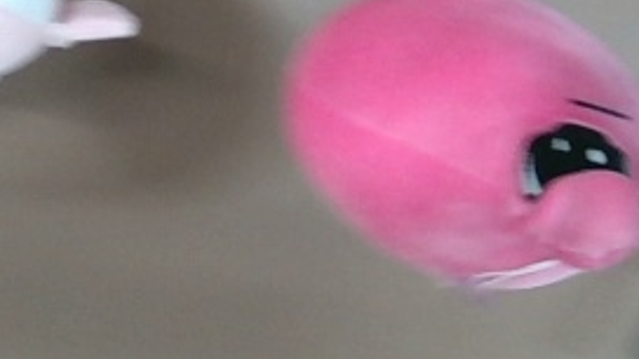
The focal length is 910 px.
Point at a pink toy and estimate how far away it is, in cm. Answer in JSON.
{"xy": [503, 123], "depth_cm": 39.8}
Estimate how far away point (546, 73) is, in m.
0.406
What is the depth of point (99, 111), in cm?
60.0
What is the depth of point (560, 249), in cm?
39.3
